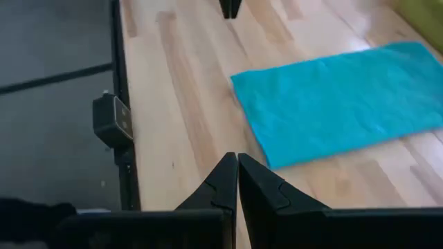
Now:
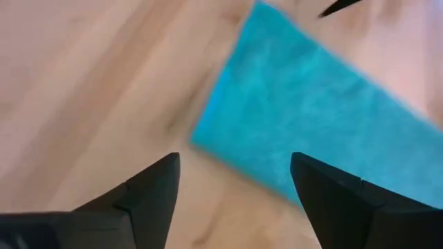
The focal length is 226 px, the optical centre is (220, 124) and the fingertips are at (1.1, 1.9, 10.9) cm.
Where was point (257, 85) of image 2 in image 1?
[272, 117]
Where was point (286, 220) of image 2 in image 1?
[343, 164]
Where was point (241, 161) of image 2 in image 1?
[300, 157]
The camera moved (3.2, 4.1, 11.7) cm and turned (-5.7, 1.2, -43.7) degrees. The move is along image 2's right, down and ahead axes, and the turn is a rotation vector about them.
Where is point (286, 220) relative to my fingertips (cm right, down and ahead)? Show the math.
Same point in image 1: (343, 164)
Lens distortion: small
Without the rotation = (343, 164) rotated by (5.7, -1.2, 43.7) degrees = (283, 212)
Parallax in y = 212 - 220 = -8 px, too small to triangulate
Depth by eye ≈ 15.8 cm
Right of the camera = (x - centre x) · depth / focal length = (286 - 220) · 15.8 / 226 = 4.6 cm
Down from the camera = (y - centre y) · depth / focal length = (220 - 124) · 15.8 / 226 = 6.7 cm
From the fingertips = (right, down, depth) - fingertips = (4.6, 6.7, 15.8) - (1.1, 1.9, 10.9) = (3.5, 4.8, 4.9) cm
Between the fingers? no
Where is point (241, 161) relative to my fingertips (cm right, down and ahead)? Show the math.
Same point in image 1: (300, 157)
Lens distortion: small
Without the rotation = (300, 157) rotated by (5.7, -1.2, 43.7) degrees = (258, 179)
Parallax in y = 179 - 161 = 18 px
Pixels from centre = 179 - 124 = 55 px
Depth = (focal length · move down - pixels from centre · move ahead) / parallax = (226 · 4.1 - 55 · 11.7) / 18 = (926.6 - 643.5) / 18 = 283.1 / 18 = 15.7 cm
Right of the camera = (x - centre x) · depth / focal length = (241 - 220) · 15.7 / 226 = 1.5 cm
Down from the camera = (y - centre y) · depth / focal length = (161 - 124) · 15.7 / 226 = 2.6 cm
From the fingertips = (right, down, depth) - fingertips = (1.5, 2.6, 15.7) - (1.1, 1.9, 10.9) = (0.4, 0.7, 4.8) cm
Between the fingers? no
